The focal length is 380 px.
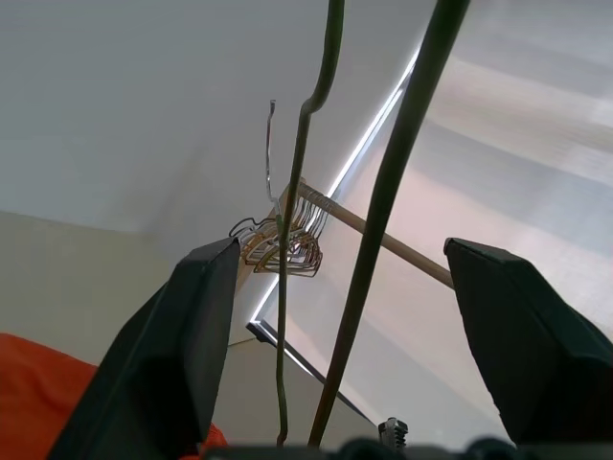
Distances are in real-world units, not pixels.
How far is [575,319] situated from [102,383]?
3.23 inches

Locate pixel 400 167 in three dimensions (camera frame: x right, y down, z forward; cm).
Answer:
(1.9, -1.3, 7.6)

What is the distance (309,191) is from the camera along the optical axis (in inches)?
33.15

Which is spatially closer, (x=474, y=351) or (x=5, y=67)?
(x=474, y=351)

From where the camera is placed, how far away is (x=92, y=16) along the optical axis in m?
0.583

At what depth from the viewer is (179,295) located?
2.75 inches

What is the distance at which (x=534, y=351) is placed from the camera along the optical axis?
6.8 cm

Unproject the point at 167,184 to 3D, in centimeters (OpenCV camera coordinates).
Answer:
(-33.9, -11.2, 90.9)

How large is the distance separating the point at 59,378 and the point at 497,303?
0.385 meters

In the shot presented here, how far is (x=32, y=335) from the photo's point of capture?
39.9cm

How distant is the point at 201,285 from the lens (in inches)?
2.83

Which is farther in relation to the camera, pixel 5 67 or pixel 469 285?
pixel 5 67

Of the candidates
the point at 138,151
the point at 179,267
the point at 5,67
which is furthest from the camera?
the point at 138,151

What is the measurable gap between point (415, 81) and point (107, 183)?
0.828 meters

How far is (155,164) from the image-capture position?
0.847 metres

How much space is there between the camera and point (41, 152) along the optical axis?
628 mm

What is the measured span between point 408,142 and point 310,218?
0.778m

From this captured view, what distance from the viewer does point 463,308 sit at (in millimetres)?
97

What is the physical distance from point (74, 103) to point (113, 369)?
2.344ft

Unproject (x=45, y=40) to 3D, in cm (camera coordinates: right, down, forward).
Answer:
(-38.7, -28.1, 54.9)

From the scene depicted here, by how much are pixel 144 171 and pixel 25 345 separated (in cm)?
54.6

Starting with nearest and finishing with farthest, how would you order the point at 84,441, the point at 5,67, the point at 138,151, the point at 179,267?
the point at 84,441 → the point at 179,267 → the point at 5,67 → the point at 138,151

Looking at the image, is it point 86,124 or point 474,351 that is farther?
point 86,124
